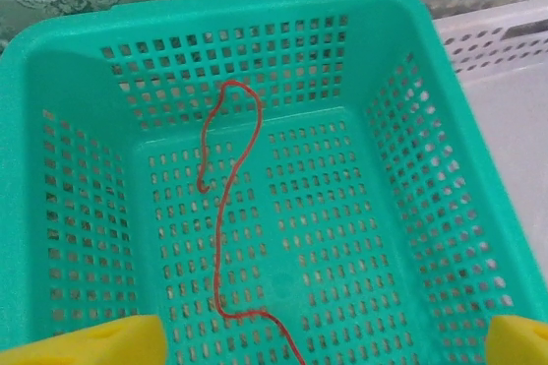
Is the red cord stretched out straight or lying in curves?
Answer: The red cord is lying loosely in curves, with a loop near the top.
how much do we shift the wrist sideways to center the fingers on the basket located at 247,4
Report lengths in cm.
Answer: About 5.0 cm left.
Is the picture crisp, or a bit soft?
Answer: A bit soft and grainy
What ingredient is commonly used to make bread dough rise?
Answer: Yeast
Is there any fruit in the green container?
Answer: No, there isn't
